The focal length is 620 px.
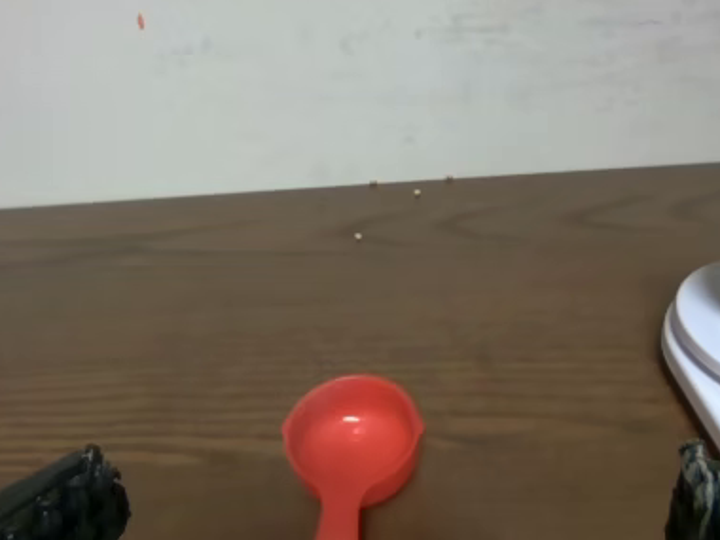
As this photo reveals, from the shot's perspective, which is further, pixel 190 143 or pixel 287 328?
pixel 190 143

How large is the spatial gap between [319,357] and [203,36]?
0.33 meters

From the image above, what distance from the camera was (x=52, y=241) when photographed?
56.4 cm

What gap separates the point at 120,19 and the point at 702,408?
53.3 cm

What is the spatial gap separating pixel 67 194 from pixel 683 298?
0.56 metres

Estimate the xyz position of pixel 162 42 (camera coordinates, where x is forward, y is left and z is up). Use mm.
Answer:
(552, 173, 200)

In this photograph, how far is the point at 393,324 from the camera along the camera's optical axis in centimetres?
41.0

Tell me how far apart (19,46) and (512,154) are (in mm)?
457

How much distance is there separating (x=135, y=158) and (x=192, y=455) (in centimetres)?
37.1

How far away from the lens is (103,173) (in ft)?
2.03

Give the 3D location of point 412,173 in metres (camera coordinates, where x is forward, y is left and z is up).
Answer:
(0.610, -0.053, 0.096)

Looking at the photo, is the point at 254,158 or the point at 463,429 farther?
the point at 254,158

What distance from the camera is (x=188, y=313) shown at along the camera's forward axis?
444 millimetres

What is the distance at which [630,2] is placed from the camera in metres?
0.53

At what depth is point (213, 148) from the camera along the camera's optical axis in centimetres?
60.2

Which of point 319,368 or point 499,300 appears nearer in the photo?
point 319,368

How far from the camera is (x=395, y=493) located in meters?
0.29

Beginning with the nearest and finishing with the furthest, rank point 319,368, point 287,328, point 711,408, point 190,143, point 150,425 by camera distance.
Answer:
point 711,408 < point 150,425 < point 319,368 < point 287,328 < point 190,143

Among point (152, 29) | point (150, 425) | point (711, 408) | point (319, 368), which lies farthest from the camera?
point (152, 29)

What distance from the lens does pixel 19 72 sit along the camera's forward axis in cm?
56.9

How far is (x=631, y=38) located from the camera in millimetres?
541

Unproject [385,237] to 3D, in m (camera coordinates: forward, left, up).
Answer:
(0.519, -0.022, 0.027)

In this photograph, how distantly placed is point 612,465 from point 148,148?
19.56 inches
